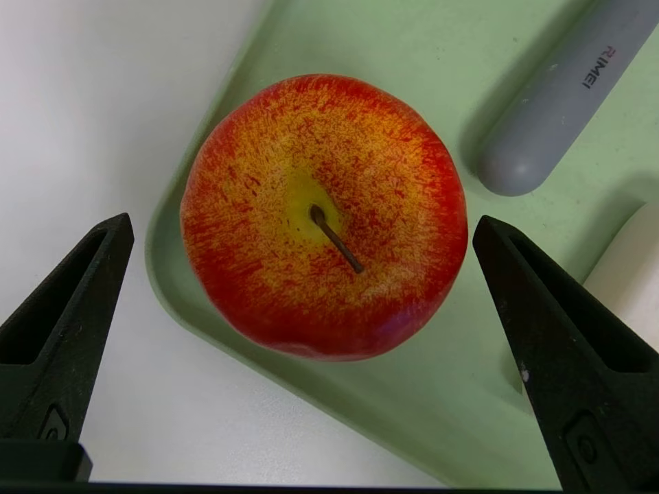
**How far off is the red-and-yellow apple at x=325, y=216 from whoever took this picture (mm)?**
Looking through the camera, the red-and-yellow apple at x=325, y=216 is about 113 mm away.

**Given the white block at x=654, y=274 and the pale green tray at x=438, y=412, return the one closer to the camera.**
Looking at the white block at x=654, y=274 and the pale green tray at x=438, y=412, what sits nearer the lens is the white block.

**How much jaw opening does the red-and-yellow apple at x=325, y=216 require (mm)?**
The true width of the red-and-yellow apple at x=325, y=216 is 68 mm.

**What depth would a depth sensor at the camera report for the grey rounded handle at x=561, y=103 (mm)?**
The image puts the grey rounded handle at x=561, y=103 at a depth of 139 mm.

